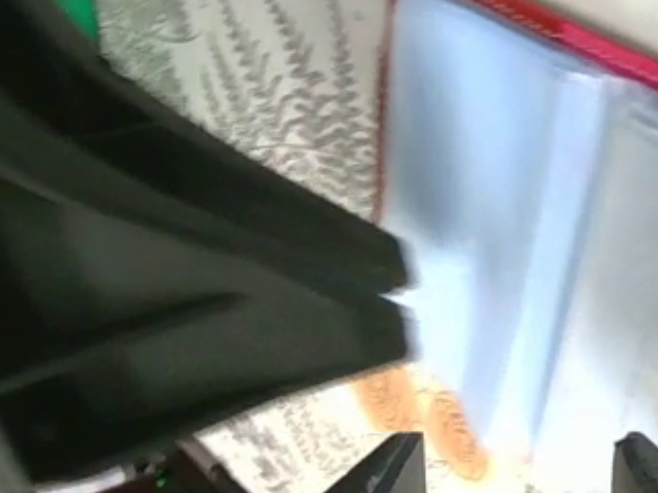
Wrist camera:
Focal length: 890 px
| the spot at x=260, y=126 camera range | 32 centimeters |
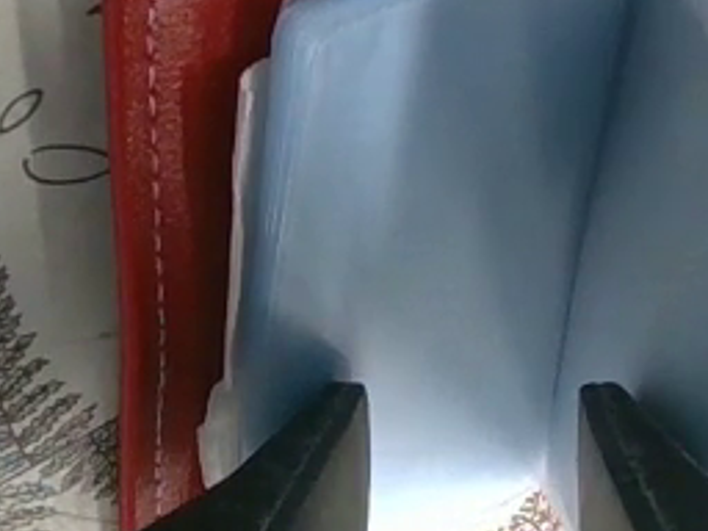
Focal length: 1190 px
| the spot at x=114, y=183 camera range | 12 centimeters |
